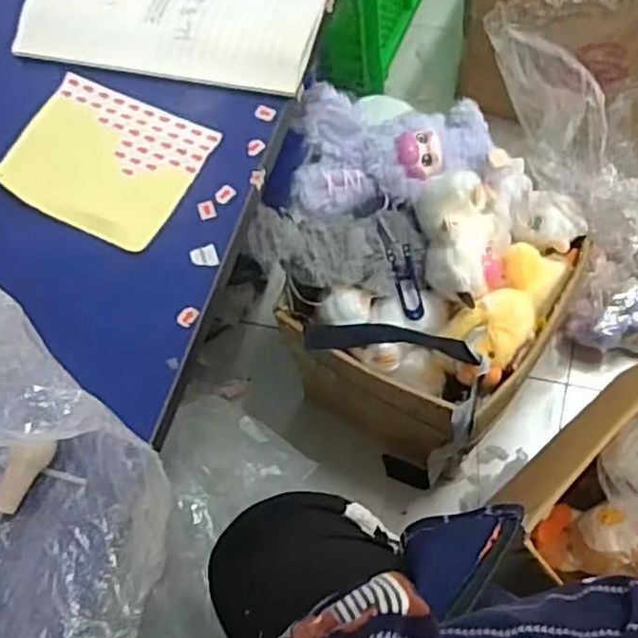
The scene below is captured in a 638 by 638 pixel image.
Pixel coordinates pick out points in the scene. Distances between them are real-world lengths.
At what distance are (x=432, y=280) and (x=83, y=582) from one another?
19.22 inches

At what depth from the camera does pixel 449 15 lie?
1.186m

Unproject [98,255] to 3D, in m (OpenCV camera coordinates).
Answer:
(-0.129, -0.033, 0.423)

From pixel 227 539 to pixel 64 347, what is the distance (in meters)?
0.195

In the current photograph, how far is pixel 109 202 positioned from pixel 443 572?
32.0 cm

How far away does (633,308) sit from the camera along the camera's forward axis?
86.9 cm

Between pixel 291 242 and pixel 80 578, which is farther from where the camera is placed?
pixel 291 242

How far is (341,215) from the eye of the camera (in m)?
0.754

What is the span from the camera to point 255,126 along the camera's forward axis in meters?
0.468

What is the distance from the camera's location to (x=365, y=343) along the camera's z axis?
27.71 inches

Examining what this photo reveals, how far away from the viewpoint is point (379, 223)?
73.9cm

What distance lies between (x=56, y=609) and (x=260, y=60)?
35.9 cm

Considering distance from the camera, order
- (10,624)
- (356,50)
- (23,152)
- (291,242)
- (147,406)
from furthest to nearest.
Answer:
(356,50)
(291,242)
(23,152)
(147,406)
(10,624)

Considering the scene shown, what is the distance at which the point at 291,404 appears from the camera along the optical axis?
3.131ft

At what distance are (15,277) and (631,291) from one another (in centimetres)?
74.3

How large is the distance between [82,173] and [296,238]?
282 millimetres

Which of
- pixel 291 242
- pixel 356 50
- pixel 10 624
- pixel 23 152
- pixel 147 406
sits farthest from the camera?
pixel 356 50

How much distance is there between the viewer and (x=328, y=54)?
3.727 ft

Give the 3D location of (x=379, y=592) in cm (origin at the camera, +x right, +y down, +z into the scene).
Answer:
(2.7, 12.4, 28.5)

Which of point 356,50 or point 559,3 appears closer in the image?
point 559,3

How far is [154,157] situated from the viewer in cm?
46.6

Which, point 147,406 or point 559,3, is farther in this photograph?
point 559,3

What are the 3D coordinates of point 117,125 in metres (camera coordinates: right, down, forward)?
(-0.129, -0.120, 0.479)
